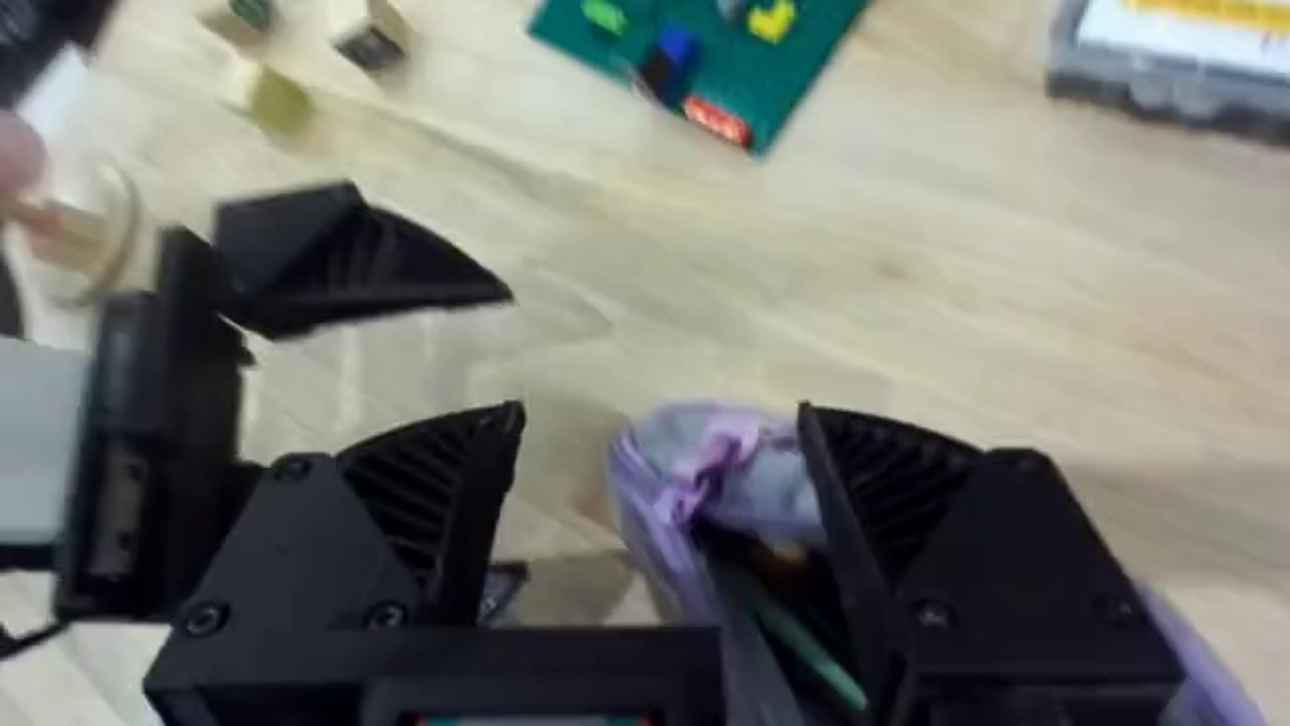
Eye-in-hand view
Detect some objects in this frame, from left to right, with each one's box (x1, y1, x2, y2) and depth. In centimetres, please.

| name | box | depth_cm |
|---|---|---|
| wooden block | [222, 56, 310, 135] | 44.8 |
| green lego baseplate | [530, 0, 865, 153] | 33.2 |
| blue lego brick | [657, 22, 699, 73] | 34.1 |

